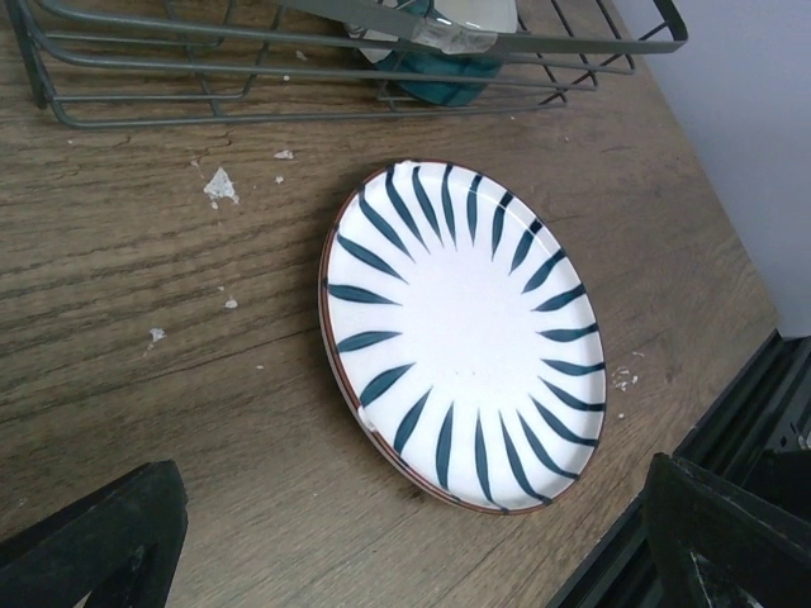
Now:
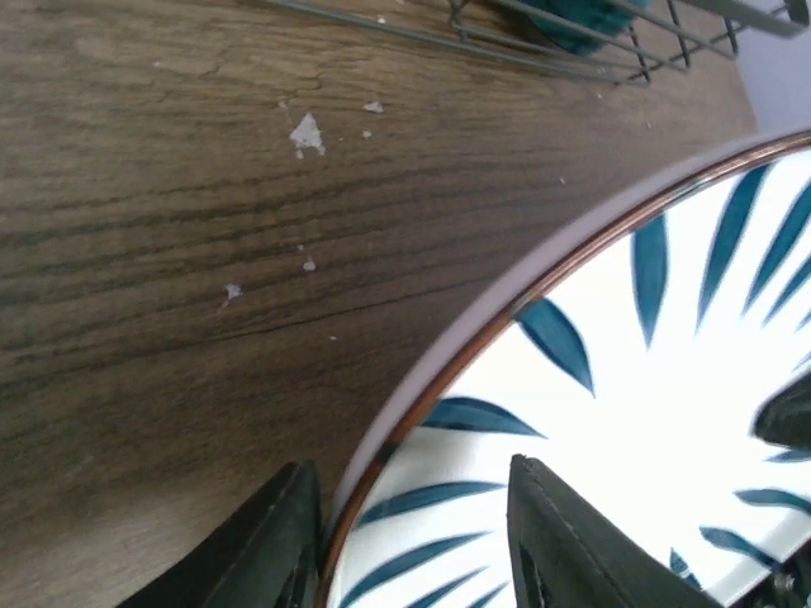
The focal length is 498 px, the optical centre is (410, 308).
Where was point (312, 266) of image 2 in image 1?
[234, 304]
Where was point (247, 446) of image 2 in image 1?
[181, 475]
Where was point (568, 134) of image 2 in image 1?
[483, 156]
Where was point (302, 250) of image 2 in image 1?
[223, 290]
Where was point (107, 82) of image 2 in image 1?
[23, 163]
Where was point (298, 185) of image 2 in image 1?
[215, 233]
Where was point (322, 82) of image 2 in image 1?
[232, 139]
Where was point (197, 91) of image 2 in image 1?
[110, 161]
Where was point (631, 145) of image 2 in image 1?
[550, 158]
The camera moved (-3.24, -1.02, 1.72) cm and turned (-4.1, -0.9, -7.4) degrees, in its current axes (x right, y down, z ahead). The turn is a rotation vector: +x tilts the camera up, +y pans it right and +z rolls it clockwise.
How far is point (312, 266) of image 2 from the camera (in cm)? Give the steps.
Same point in image 1: (234, 304)
Lens distortion: small
Corrected for the turn = (234, 304) rotated by (4.1, 0.9, 7.4) degrees = (246, 246)
Shift in x = 246 − 312 = -66 px
Pixels from centre = 246 − 410 = -164 px
Depth = (focal length × move right − pixels from centre × move ahead) ÷ shift = (498 × (-3.24) − (-164) × 1.72) ÷ (-66) = (-1613.52 − (-282.08)) ÷ (-66) = -1331.44 ÷ (-66) = 20.2 cm
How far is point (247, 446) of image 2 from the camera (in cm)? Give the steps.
Same point in image 1: (181, 475)
Lens distortion: small
Corrected for the turn = (181, 475) rotated by (4.1, 0.9, 7.4) degrees = (178, 406)
Shift in x = 178 − 247 = -69 px
Pixels from centre = 178 − 410 = -232 px
Depth = (focal length × move right − pixels from centre × move ahead) ÷ shift = (498 × (-3.24) − (-232) × 1.72) ÷ (-69) = (-1613.52 − (-399.04)) ÷ (-69) = -1214.48 ÷ (-69) = 17.6 cm
